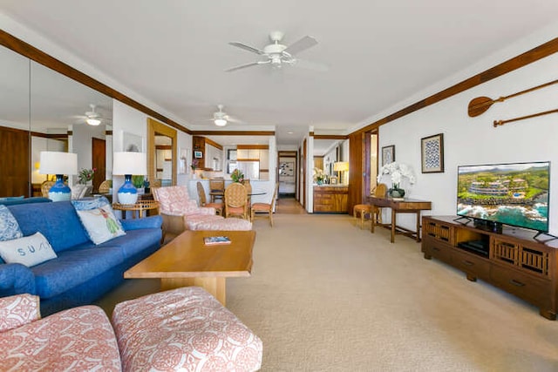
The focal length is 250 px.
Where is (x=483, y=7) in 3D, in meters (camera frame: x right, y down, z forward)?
(1.68, -1.47, 2.08)

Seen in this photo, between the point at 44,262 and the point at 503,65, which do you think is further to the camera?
the point at 503,65

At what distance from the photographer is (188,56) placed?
2.98 metres

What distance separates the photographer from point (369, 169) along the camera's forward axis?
21.2 feet

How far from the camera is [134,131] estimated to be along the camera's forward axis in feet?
14.6

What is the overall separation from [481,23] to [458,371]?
280 cm

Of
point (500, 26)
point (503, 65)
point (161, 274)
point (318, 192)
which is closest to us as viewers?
point (161, 274)

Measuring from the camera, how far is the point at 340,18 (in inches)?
88.0

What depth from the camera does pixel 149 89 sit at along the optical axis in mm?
4180

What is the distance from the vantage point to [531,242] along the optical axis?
6.82 ft

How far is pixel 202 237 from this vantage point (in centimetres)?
260

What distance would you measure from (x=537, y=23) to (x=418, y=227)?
2.89 m

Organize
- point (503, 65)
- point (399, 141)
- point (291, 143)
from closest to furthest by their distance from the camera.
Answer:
1. point (503, 65)
2. point (399, 141)
3. point (291, 143)

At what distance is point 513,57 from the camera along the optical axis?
272 centimetres

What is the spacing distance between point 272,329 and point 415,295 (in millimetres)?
1382

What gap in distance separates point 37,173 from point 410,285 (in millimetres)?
3934

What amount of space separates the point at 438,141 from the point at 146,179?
5.07m

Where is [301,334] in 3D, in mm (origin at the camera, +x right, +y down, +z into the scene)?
(151, 1004, 1718)

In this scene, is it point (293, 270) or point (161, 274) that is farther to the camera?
point (293, 270)

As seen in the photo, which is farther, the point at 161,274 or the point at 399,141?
the point at 399,141

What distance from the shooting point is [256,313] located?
197 centimetres

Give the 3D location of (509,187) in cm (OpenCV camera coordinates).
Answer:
(223, 2, 245)

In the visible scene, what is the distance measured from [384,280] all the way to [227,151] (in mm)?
9036
